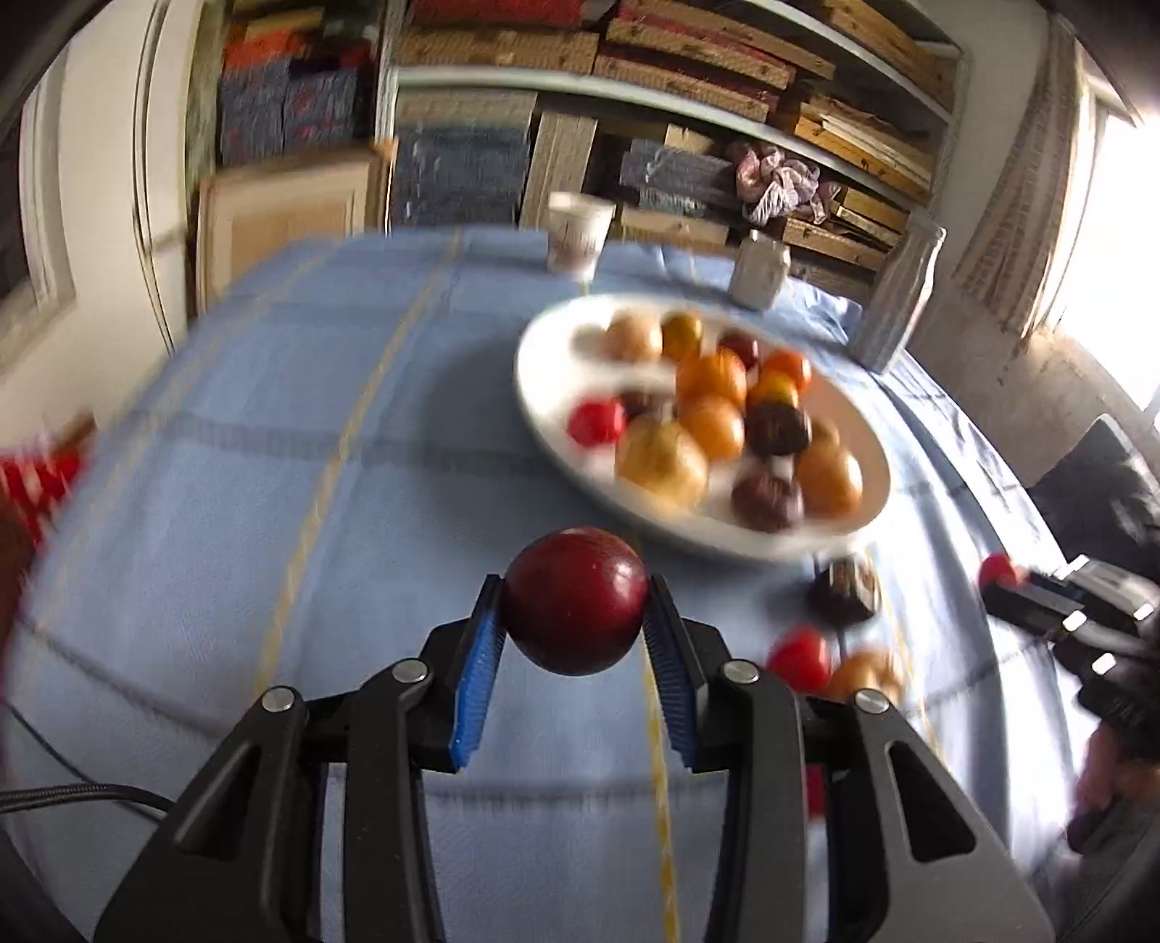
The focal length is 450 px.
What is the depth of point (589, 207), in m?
0.418
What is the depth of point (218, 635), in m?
0.138
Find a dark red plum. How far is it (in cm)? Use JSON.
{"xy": [577, 603], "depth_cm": 10.4}
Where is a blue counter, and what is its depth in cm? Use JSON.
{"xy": [240, 465], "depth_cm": 20.1}
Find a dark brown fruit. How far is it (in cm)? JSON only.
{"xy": [845, 590], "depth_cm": 18.6}
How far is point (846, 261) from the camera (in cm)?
114.3
